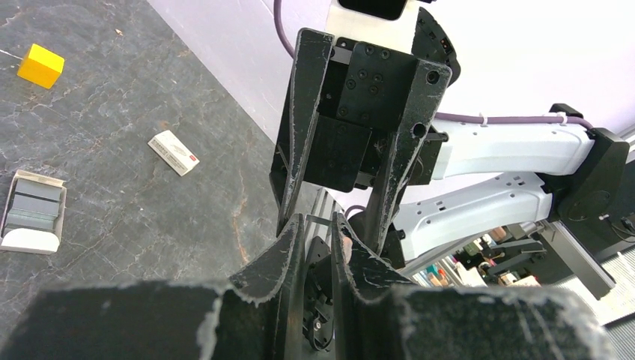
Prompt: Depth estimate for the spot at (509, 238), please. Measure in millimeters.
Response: approximately 1256mm

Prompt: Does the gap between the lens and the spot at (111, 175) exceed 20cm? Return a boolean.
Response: true

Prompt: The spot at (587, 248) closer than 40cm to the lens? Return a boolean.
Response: false

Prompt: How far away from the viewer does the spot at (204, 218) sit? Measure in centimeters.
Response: approximately 38.4cm

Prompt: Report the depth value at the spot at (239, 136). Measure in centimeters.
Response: approximately 58.0cm

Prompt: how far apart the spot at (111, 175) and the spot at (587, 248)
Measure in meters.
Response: approximately 1.035m

